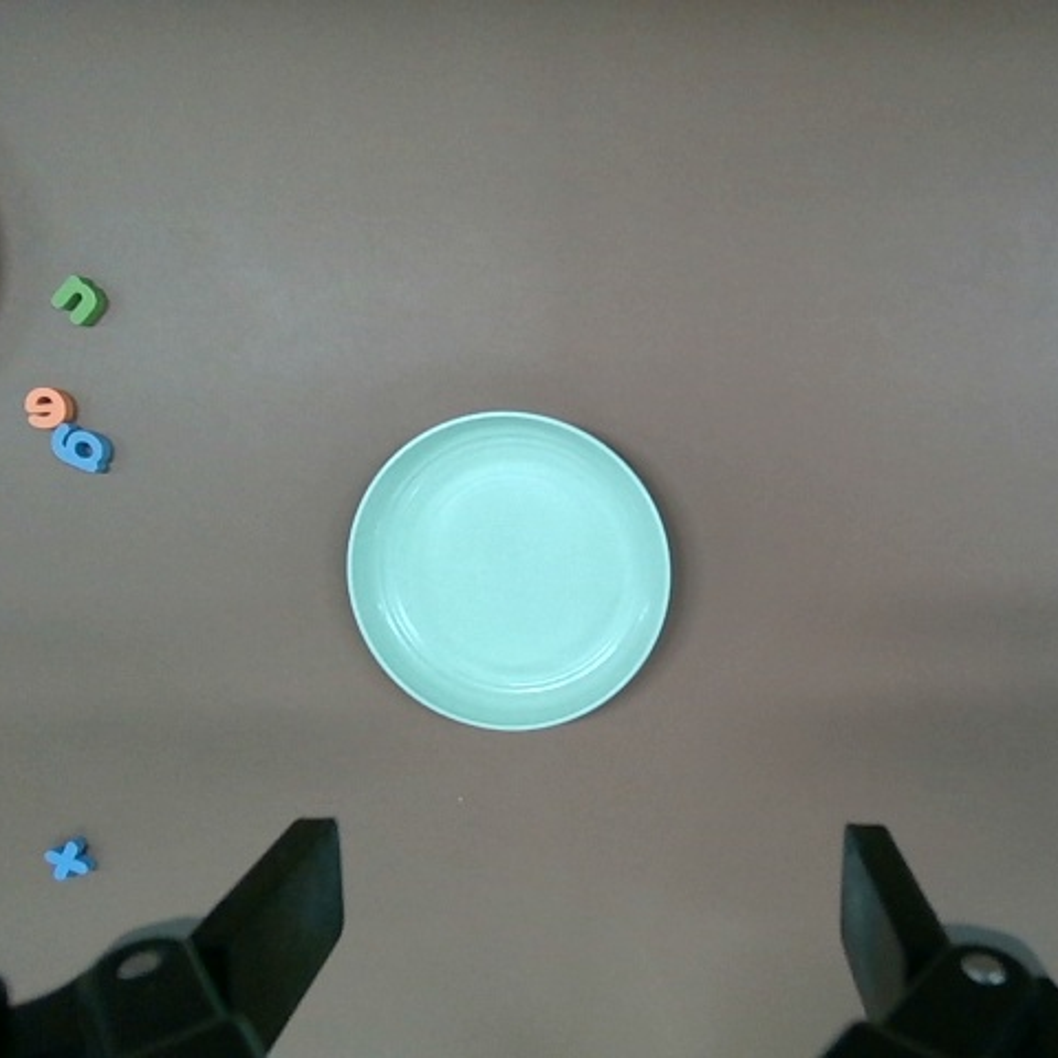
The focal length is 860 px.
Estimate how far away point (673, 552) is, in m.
0.543
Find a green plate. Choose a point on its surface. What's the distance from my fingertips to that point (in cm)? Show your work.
Where the fingertips would meet: at (599, 843), depth ~ 16.4 cm
Green plate: at (505, 552), depth ~ 54.0 cm
Ahead = object depth - fingertip depth = 54.0 - 16.4 = 37.6 cm
Right of the fingertips ~ -8.4 cm
Down from the fingertips ~ -4.7 cm
Distance = sqrt(ahead**2 + right**2 + down**2) = sqrt(37.6**2 + (-8.4)**2 + (-4.7)**2) = 38.8 cm
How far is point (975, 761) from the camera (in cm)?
55.6
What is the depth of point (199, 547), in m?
0.549
